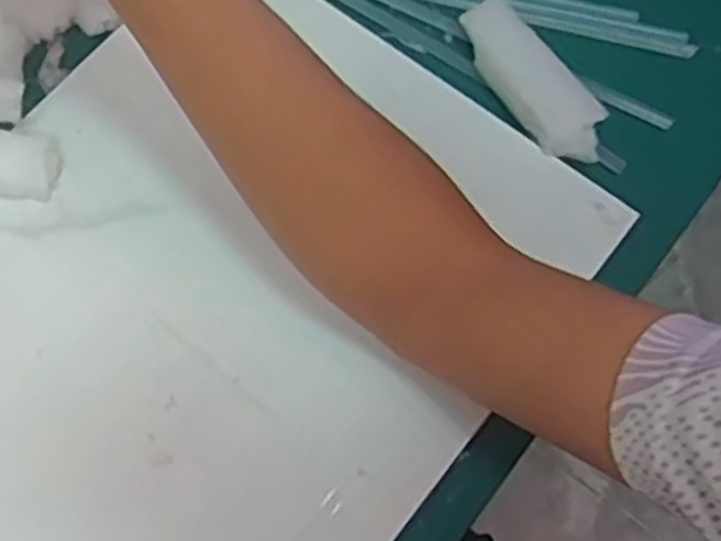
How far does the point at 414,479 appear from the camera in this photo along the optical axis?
43.6 centimetres

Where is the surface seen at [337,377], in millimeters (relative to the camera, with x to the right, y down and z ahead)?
(-13, 54, 447)

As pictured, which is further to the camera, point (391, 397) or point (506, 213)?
point (506, 213)

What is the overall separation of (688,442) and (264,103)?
0.663 feet

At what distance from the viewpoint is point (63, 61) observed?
497 millimetres

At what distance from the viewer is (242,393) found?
1.456ft

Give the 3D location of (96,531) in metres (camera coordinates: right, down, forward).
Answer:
(-0.127, 0.125, 0.412)

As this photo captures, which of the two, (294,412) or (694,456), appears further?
(294,412)

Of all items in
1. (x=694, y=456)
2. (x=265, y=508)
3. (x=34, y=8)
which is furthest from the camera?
(x=34, y=8)

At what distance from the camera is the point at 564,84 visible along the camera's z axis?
0.498 m

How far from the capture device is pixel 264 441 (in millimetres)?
437

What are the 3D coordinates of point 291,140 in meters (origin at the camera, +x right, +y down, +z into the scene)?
(-0.030, -0.055, 0.366)

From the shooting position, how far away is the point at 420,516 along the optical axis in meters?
0.437

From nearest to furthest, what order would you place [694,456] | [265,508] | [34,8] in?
[694,456]
[265,508]
[34,8]

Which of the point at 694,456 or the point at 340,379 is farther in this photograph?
the point at 340,379

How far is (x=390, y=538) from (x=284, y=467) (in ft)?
0.198

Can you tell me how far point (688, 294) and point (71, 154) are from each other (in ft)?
3.473

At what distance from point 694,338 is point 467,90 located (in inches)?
8.95

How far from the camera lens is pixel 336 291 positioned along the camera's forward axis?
40.3 centimetres

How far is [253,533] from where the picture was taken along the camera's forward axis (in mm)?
422

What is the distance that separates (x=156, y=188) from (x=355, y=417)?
16.4cm

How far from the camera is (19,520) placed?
41.1cm
